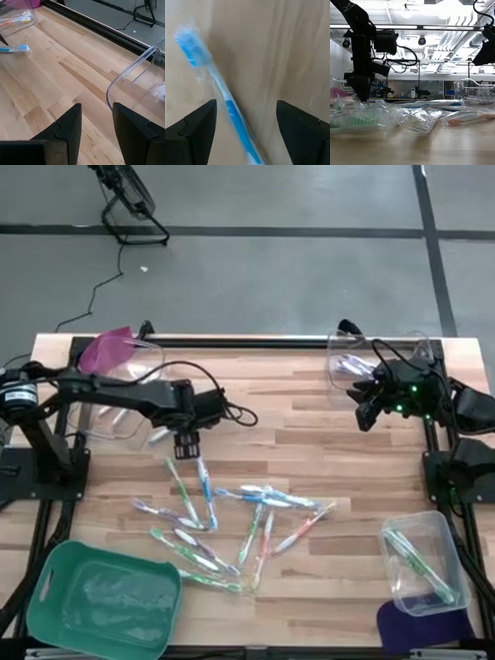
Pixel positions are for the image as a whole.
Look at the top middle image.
In the left-right direction, the blue-handled toothbrush near column 224, row 93 is displaced from the claw by two centimetres to the left.
The blue-handled toothbrush near column 224, row 93 has a depth from the camera of thirteen centimetres.
